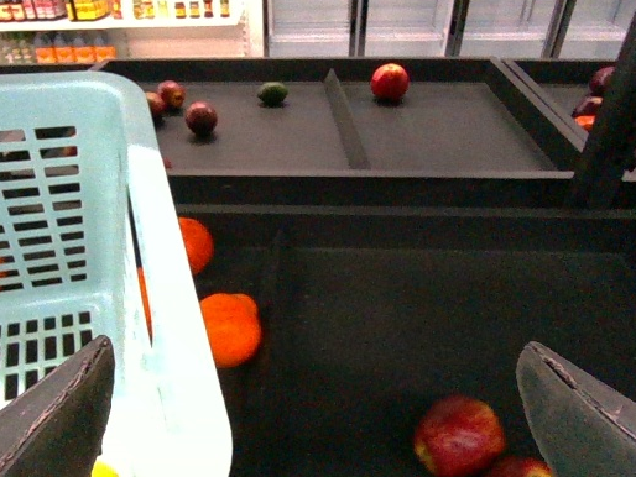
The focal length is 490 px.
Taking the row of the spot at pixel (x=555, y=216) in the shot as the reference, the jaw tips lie below it.
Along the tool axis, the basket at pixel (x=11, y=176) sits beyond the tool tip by 24.9 cm.
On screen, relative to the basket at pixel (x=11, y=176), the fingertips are lower.
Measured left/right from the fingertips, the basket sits 19.6 cm to the left.
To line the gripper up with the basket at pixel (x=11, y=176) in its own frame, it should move 19.6 cm to the left and 6.1 cm down.
